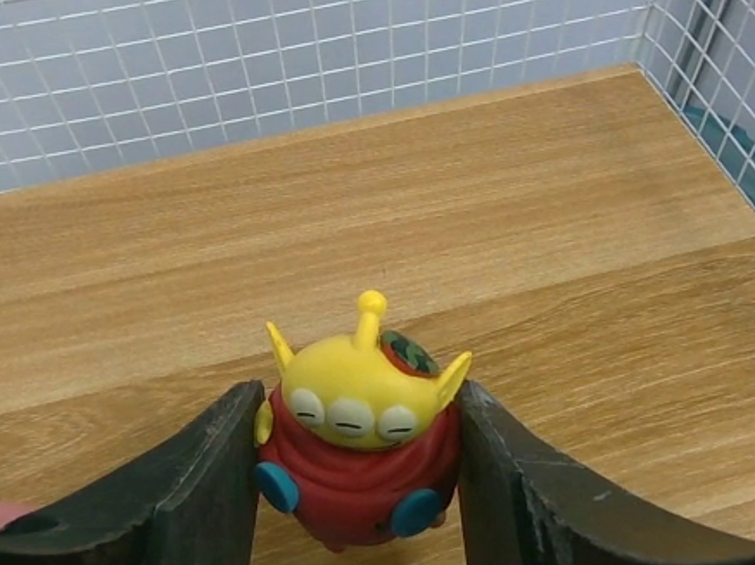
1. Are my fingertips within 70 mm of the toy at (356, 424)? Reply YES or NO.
YES.
